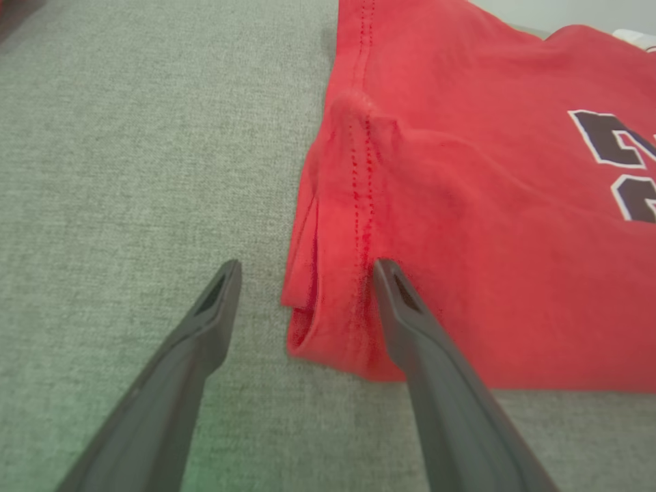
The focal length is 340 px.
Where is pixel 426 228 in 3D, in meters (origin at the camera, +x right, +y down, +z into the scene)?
(0.034, -0.006, 0.116)

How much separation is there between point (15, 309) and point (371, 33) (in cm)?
19.9

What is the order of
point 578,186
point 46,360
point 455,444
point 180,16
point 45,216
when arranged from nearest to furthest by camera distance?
point 455,444 → point 46,360 → point 45,216 → point 578,186 → point 180,16

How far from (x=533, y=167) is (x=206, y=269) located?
14.8cm

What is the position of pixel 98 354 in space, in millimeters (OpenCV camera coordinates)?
(-67, 32, 89)

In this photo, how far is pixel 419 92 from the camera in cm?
16.8

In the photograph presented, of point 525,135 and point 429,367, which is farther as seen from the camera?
point 525,135

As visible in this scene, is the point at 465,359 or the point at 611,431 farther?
the point at 611,431

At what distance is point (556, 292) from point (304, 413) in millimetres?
94

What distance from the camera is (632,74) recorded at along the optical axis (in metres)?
0.233

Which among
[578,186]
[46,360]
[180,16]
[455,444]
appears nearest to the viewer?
[455,444]

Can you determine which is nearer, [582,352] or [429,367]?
[429,367]

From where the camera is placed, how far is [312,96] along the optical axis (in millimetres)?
162

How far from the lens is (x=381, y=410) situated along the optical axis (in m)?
0.096

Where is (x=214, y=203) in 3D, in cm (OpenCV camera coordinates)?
(-4.2, -1.6, 12.0)

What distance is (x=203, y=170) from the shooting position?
12.7 cm

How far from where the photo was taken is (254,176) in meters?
0.129

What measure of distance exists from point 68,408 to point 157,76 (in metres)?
0.145

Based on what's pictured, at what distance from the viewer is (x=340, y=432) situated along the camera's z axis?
9.2 cm

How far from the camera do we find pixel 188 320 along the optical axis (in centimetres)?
8.0

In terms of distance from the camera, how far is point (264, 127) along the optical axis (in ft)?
0.475

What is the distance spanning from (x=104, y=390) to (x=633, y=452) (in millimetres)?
165

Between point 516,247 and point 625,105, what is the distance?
0.552 feet
